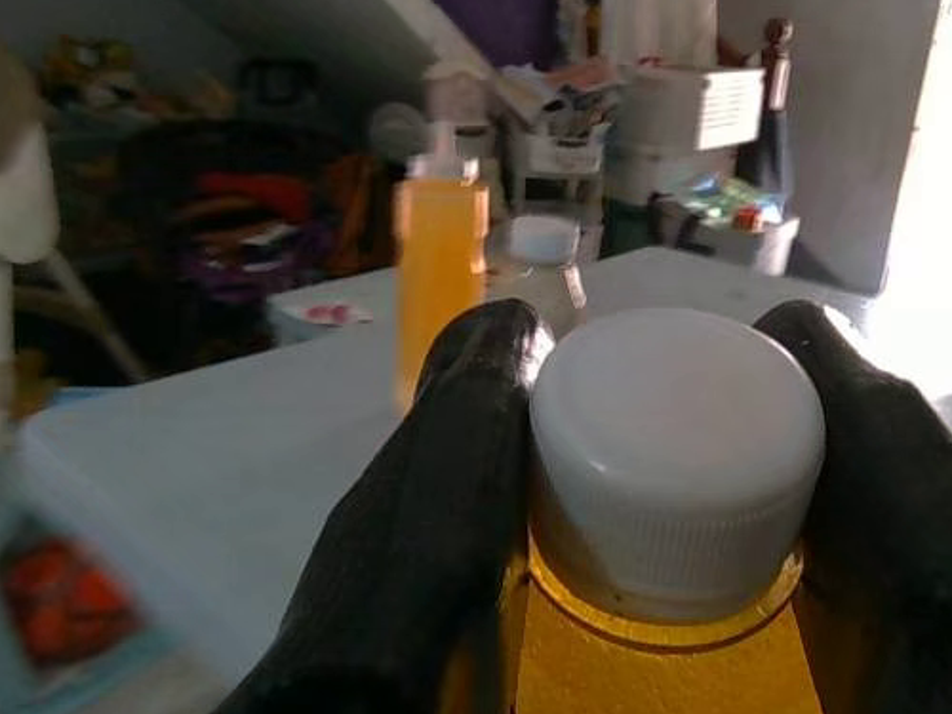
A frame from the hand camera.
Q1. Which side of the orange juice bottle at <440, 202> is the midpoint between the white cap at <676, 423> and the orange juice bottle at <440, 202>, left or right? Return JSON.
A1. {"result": "right"}

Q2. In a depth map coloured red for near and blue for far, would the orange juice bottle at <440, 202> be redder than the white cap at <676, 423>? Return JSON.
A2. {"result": "no"}

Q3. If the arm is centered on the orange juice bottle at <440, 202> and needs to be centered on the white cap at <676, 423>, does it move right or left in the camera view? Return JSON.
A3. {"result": "right"}

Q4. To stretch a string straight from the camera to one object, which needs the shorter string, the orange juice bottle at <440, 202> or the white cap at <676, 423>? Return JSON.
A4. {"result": "the white cap"}

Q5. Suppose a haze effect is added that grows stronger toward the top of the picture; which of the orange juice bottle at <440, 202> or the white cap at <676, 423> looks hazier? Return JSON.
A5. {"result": "the orange juice bottle"}

